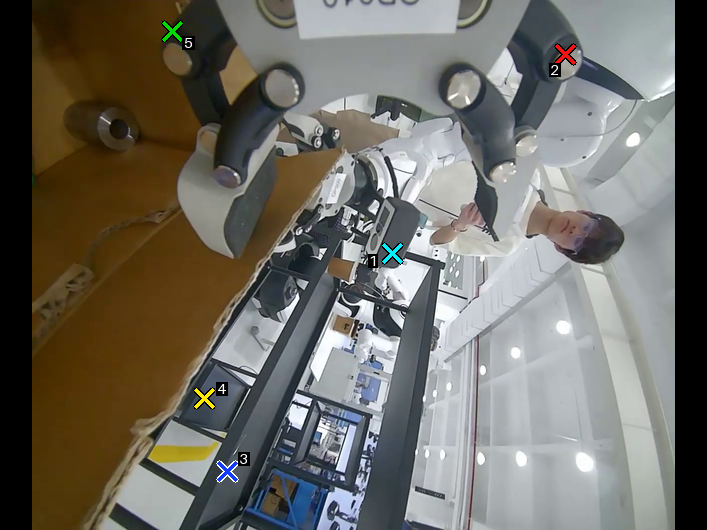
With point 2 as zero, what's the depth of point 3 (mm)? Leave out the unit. 389
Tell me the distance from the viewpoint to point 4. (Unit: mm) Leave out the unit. 1240
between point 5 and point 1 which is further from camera point 1
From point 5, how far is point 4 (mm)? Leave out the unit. 1632
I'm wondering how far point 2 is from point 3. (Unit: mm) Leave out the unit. 687
